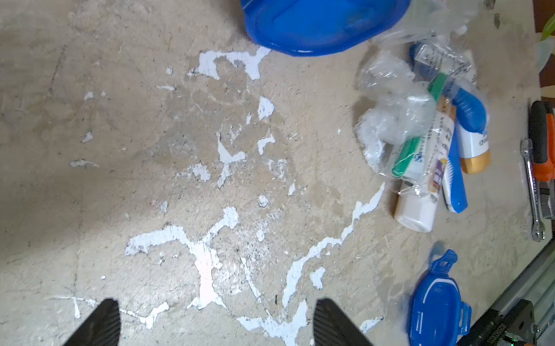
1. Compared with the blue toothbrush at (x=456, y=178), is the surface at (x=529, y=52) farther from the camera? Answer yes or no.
Yes
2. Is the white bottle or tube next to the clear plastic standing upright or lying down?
It is lying down on its side.
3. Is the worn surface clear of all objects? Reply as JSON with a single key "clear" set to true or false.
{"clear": false}
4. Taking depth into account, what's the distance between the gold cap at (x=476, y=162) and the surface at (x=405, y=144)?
Roughly 12.6 cm
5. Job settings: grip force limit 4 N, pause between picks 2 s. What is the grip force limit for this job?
The grip force limit is 4 N.
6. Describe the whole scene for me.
A worn, beige surface with patches of peeling white fills most of the view. Blue plastic items sit at the top and lower right, and a group of toiletries with clear plastic lies at the upper right. A wrench and a tool with orange and black parts are at the right edge.
